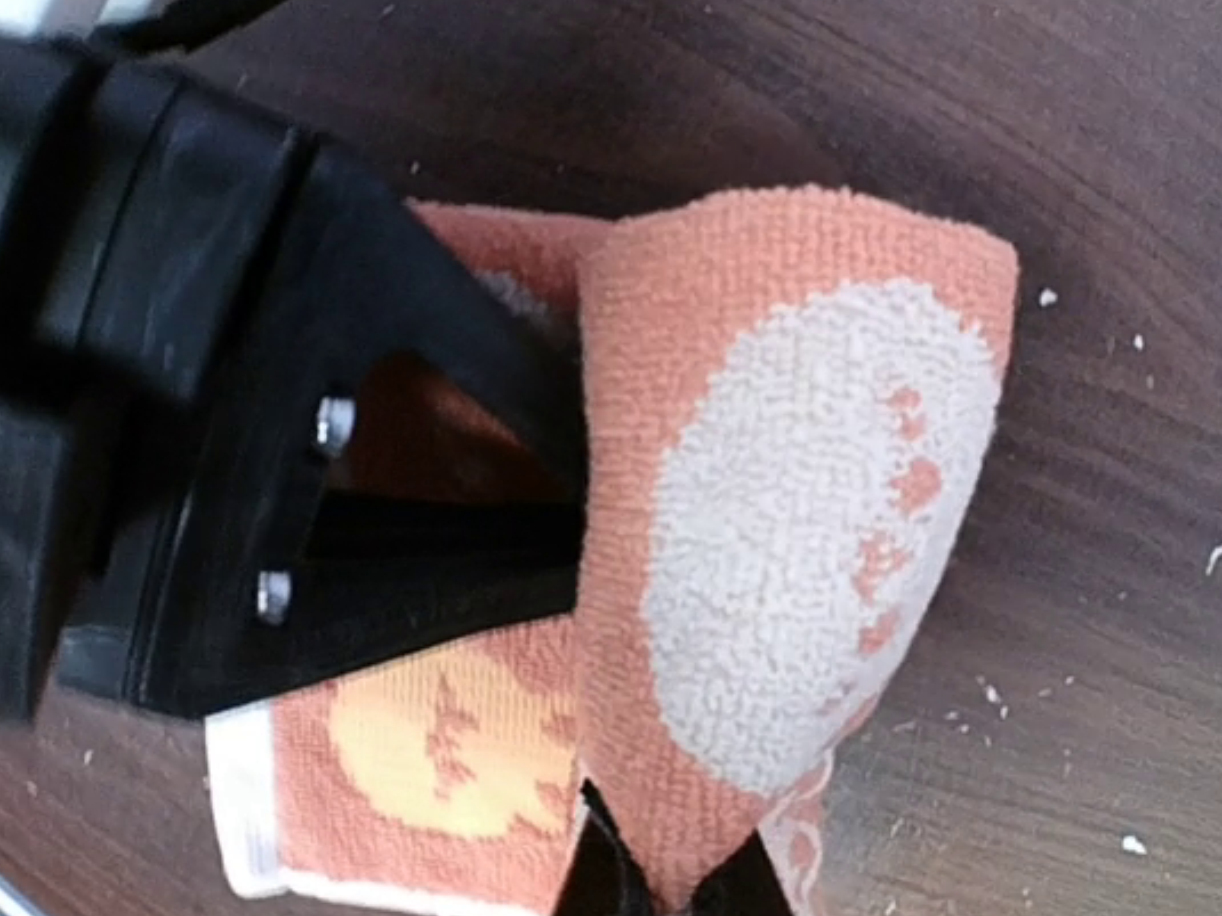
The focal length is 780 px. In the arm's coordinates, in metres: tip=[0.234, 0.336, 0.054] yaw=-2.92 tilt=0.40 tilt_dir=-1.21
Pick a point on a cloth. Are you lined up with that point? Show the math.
Cloth: at (798, 348)
Going straight down, the gripper lands at: (672, 816)
Offset right in the picture ≈ 0.014 m
Offset up in the picture ≈ 0.059 m
Picture right, in the arm's axes = (cos(yaw), sin(yaw)) = (cos(-2.92), sin(-2.92)) = (-0.976, -0.220)
Picture up, in the arm's axes = (-sin(yaw), cos(yaw)) = (0.220, -0.976)
Move = offset right × picture right + offset up × picture up = 0.014 × (-0.976, -0.220) + 0.059 × (0.220, -0.976) = (-0.001, -0.061) m
Goal = tip + move = (0.234, 0.336) + (-0.001, -0.061) = (0.233, 0.275) m
Distance to move = √((-0.001)² + (-0.061)²) = 0.061 m
Lined up (within 0.02 m)? 0.061 ≥ 0.02, so no
